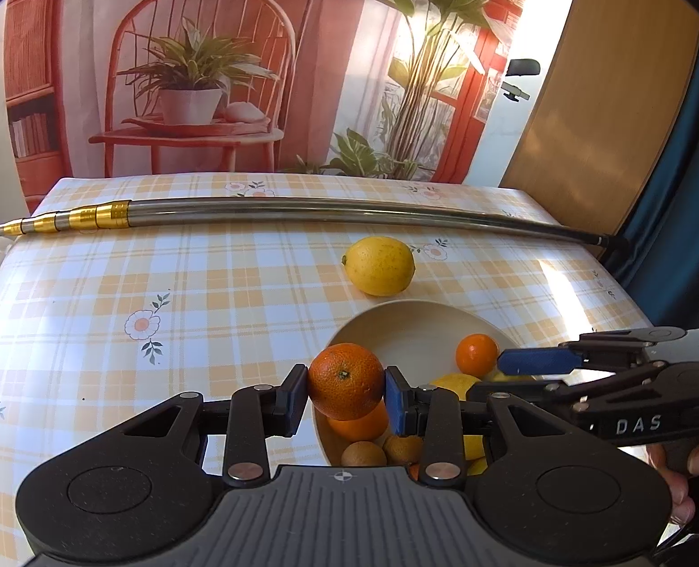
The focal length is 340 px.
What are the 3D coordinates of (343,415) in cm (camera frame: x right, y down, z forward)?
(-0.2, 5.4, 13.1)

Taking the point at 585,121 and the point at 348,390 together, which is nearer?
the point at 348,390

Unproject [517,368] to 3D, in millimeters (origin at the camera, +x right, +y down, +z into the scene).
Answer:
(118, 59, 210)

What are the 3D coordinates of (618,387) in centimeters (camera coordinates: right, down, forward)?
(11.5, 4.3, 10.3)

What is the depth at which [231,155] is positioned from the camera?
696mm

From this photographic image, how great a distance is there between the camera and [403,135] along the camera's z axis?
75.0cm

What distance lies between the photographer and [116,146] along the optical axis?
0.589m

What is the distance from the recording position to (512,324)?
0.331 metres

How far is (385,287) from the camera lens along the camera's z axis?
289mm

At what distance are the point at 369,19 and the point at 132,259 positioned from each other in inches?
25.18

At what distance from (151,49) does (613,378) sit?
2.674 feet

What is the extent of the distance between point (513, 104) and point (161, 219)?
1058 millimetres

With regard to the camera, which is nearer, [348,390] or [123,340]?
[348,390]

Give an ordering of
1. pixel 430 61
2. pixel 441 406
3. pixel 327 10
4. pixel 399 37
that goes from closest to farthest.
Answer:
pixel 441 406
pixel 327 10
pixel 399 37
pixel 430 61

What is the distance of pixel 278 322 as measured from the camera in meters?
0.267

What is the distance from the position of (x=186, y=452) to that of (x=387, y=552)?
52 millimetres

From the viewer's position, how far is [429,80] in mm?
656

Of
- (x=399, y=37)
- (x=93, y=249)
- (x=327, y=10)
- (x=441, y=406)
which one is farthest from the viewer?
(x=399, y=37)

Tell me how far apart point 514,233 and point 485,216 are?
7.2 centimetres

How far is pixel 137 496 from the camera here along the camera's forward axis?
4.4cm

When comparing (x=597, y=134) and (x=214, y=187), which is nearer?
(x=214, y=187)

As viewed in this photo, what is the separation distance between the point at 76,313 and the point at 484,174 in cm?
94.6

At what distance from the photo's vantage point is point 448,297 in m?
0.339
